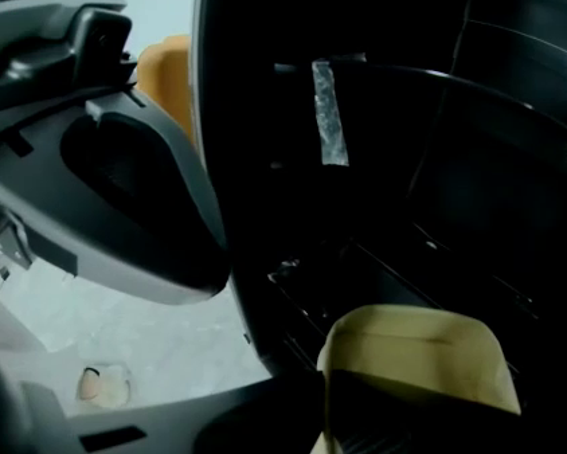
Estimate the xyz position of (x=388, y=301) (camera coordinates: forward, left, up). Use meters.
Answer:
(0.219, -0.131, -0.091)

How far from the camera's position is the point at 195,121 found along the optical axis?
0.128 meters

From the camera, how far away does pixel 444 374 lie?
10.3cm

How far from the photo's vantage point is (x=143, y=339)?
0.405 m

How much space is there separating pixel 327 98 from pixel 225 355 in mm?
452

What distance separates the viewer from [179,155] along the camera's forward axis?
96mm

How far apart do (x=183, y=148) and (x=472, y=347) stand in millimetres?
244

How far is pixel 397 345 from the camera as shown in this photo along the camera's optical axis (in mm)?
115

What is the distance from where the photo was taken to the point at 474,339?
10.3cm

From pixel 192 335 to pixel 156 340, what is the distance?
95mm

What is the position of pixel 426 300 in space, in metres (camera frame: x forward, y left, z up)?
(0.193, -0.170, -0.083)

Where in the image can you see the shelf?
[496, 104]

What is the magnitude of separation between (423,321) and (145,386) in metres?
0.525

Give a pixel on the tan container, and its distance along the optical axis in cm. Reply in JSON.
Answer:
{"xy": [421, 339], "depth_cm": 11.6}

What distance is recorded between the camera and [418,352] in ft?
0.370

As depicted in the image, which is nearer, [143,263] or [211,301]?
[143,263]

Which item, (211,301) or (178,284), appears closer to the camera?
(178,284)

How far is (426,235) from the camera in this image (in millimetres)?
289

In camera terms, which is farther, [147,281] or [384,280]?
[384,280]
